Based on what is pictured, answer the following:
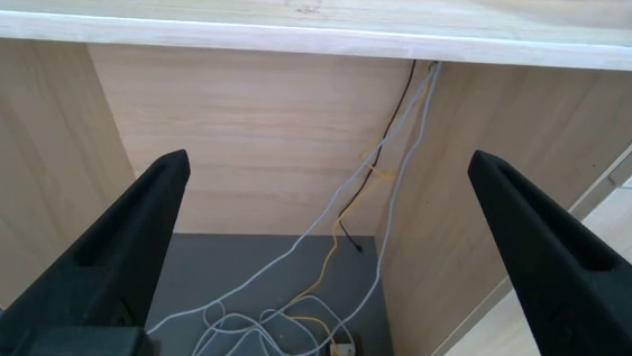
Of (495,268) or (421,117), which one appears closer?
(495,268)

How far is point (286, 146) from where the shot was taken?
0.997 meters

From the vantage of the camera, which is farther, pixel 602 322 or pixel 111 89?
pixel 111 89

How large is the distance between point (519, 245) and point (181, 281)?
1.187 m

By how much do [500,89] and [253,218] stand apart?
828 millimetres

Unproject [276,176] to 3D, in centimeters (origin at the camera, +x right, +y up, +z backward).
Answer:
(-11.2, 0.2, -108.0)

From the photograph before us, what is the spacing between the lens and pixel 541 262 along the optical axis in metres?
0.097

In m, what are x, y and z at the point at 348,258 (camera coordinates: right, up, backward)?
(0.108, -0.268, -1.245)

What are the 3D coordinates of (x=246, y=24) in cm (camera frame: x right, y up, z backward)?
(-4.4, 9.9, -23.9)

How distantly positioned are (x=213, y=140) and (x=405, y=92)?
49.5 cm

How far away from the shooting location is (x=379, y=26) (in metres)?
0.253

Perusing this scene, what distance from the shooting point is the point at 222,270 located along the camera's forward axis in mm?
1186

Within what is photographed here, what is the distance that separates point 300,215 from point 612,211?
873mm

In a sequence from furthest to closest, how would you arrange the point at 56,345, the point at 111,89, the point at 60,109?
the point at 111,89 → the point at 60,109 → the point at 56,345

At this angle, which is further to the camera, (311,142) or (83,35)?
(311,142)

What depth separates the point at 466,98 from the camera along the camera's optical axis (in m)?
0.711

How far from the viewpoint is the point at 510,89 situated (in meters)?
0.587

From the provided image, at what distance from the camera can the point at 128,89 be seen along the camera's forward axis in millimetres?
845

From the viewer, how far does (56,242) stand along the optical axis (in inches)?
27.01

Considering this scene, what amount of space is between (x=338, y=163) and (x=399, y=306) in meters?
0.429

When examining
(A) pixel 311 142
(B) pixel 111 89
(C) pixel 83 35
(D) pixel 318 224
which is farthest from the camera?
(D) pixel 318 224

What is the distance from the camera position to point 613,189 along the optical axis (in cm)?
40.5

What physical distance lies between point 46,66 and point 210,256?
2.417 ft
